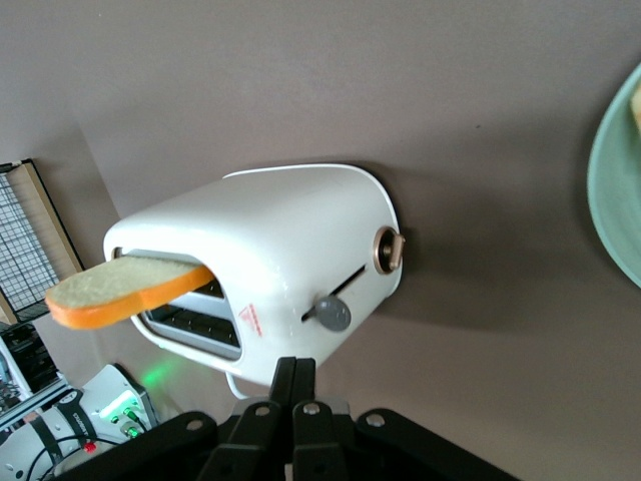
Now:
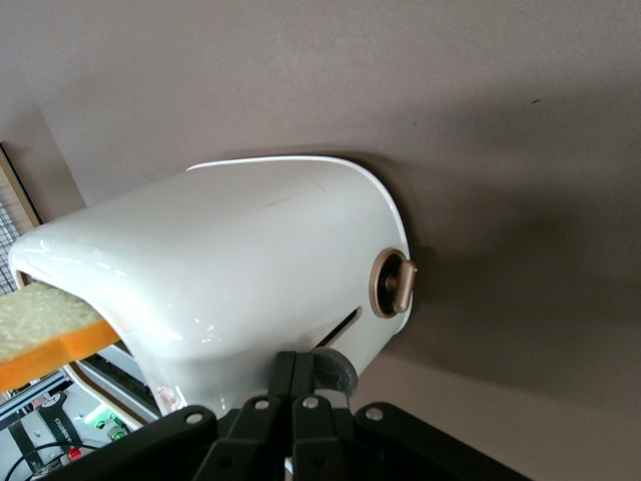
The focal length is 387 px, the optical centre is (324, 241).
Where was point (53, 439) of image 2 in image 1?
[72, 432]
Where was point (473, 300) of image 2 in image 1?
[445, 265]
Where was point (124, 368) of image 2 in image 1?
[203, 309]
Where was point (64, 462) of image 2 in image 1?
[81, 458]
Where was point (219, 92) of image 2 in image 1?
[253, 118]
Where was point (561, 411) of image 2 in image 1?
[509, 342]
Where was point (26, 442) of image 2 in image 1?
[47, 435]
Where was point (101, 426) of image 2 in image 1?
[115, 421]
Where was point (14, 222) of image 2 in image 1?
[37, 232]
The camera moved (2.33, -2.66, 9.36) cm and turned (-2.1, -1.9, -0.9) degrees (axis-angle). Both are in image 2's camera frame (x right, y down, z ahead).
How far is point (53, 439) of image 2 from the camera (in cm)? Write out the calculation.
In image 1: (72, 432)
Lens distortion: small
Corrected for the turn = (72, 432) rotated by (2.1, 1.9, 0.9) degrees = (91, 407)
Shift in x = 91 - 53 = 38 px
Pixels from centre = 91 - 324 = -233 px
Depth = (focal length × move right - pixels from centre × move ahead) / shift = (387 × 2.33 - (-233) × 9.36) / 38 = (901.71 - (-2180.88)) / 38 = 3082.59 / 38 = 81.1 cm
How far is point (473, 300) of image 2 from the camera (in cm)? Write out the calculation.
In image 1: (445, 265)
Lens distortion: small
Corrected for the turn = (445, 265) rotated by (2.1, 1.9, 0.9) degrees = (459, 253)
Shift in y = 253 - 300 = -47 px
Pixels from centre = 253 - 241 = 12 px
Depth = (focal length × move down - pixels from centre × move ahead) / shift = (387 × (-2.66) - 12 × 9.36) / (-47) = (-1029.42 - 112.32) / (-47) = -1141.74 / (-47) = 24.3 cm
